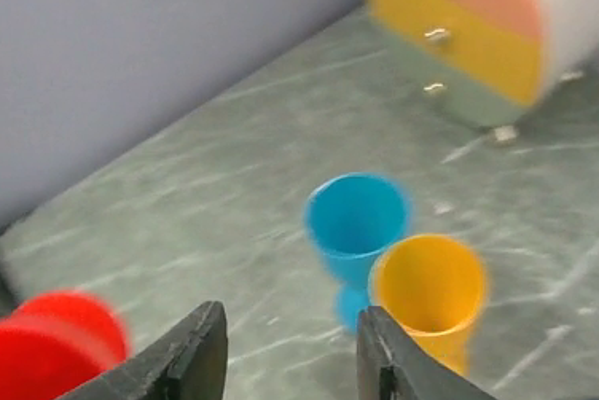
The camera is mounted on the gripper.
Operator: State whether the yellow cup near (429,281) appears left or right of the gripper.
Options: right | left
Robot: right
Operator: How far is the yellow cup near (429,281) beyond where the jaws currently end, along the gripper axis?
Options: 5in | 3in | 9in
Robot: 9in
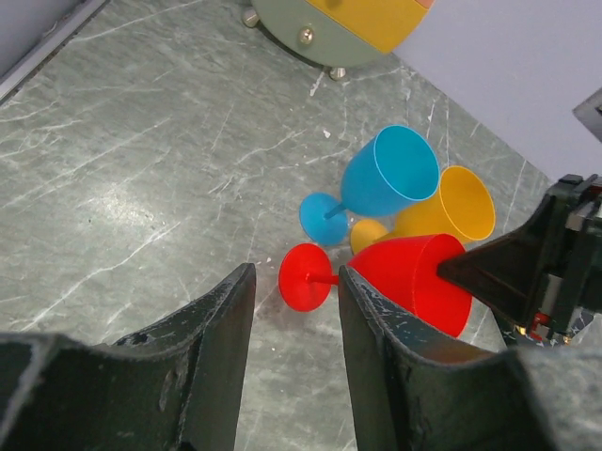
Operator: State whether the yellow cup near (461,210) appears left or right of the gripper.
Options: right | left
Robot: right
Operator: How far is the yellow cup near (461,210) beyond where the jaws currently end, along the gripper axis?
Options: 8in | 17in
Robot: 8in
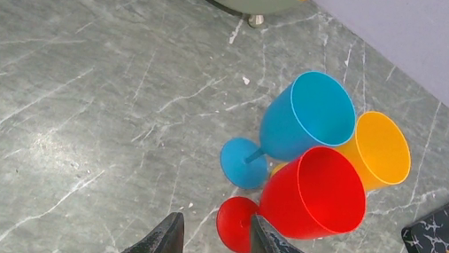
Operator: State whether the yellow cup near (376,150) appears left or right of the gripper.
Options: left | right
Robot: right
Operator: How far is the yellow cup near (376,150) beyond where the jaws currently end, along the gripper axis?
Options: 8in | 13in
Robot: 8in
